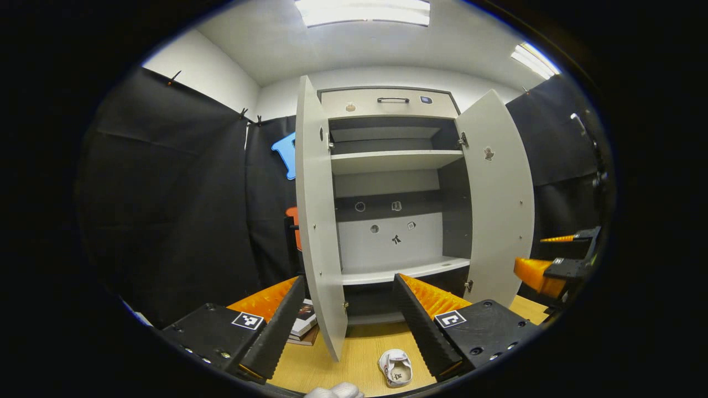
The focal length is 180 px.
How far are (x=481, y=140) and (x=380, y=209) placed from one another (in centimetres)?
50.1

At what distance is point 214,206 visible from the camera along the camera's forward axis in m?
0.686

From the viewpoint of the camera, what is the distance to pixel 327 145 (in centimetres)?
45.8

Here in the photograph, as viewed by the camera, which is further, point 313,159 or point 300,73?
point 300,73

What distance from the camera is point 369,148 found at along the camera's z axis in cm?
72.3

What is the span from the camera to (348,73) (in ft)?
4.231

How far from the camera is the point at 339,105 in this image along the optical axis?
481mm

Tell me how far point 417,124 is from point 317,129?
0.394 m

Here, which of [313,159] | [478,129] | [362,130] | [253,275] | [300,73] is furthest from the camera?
[300,73]

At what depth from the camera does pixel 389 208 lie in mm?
743

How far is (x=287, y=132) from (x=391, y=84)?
43.42 inches

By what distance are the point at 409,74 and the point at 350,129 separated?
57.65 inches

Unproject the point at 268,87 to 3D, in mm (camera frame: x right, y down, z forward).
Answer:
(-923, -1421, 1385)

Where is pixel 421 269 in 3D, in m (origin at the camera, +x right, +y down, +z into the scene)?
(0.225, 0.255, 0.511)

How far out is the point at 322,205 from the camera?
34.8cm

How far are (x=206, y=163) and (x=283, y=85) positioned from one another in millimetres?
1396

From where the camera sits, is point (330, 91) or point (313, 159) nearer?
point (313, 159)

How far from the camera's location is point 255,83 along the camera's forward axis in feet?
4.139

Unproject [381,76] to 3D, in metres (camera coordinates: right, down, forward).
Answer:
(0.275, -1.369, 1.281)

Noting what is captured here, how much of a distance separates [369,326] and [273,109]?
6.469 feet

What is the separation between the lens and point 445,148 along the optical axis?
24.73 inches

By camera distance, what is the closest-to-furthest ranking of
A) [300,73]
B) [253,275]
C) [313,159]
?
[313,159], [253,275], [300,73]

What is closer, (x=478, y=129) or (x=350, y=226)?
(x=478, y=129)
